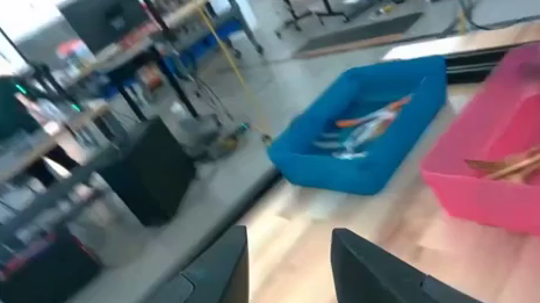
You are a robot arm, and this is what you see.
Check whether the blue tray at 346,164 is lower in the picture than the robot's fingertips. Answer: No.
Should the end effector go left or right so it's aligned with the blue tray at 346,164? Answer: Right.
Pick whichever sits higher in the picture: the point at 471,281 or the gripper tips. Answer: The gripper tips.
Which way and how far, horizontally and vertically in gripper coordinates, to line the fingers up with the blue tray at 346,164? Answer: Right: 10.0 centimetres; down: 8.7 centimetres.
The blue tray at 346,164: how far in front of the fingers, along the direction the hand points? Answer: 34.6 centimetres.
